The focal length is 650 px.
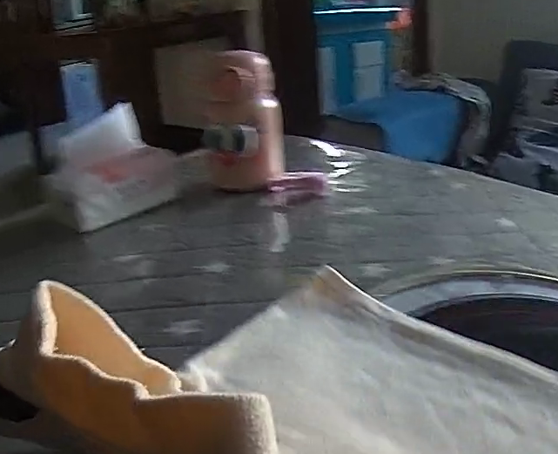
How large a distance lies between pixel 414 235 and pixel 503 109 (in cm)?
153.8

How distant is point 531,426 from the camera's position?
325 mm

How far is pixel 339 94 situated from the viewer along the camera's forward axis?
3.71 meters

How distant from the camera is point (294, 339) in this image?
412 millimetres

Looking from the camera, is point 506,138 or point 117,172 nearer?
point 117,172

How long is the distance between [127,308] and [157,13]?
2.91m

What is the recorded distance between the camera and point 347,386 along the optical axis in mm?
367

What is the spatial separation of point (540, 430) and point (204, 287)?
0.925 feet

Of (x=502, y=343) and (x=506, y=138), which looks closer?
(x=502, y=343)

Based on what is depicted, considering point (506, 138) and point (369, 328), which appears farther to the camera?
point (506, 138)

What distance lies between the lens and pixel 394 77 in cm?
408.3

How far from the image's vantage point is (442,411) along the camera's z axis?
1.126ft

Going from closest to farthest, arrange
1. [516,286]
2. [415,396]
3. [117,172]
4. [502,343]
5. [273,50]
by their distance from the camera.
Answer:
[415,396]
[502,343]
[516,286]
[117,172]
[273,50]

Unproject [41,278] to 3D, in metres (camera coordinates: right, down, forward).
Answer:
(-0.210, 0.040, 0.544)

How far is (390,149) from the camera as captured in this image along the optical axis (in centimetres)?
161.4

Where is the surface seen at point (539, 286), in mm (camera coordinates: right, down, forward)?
(206, 41, 483)

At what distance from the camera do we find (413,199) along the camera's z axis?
2.192 ft

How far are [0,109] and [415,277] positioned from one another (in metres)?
4.76

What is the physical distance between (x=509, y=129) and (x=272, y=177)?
138.5 centimetres

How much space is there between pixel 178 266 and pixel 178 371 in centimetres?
16.2

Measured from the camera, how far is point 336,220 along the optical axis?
2.051 ft

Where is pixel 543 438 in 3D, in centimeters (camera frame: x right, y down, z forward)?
(14.4, 10.9, 31.4)

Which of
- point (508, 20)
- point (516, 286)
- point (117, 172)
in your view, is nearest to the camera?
point (516, 286)
